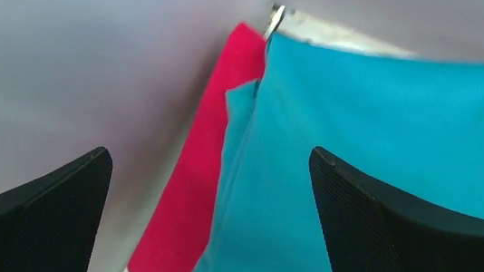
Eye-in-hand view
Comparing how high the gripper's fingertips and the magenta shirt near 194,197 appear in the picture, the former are higher.
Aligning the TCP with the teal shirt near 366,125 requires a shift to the right.
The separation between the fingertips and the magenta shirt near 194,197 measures 0.084 m.
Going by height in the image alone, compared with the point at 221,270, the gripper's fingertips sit higher.
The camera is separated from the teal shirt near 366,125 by 0.221 m.
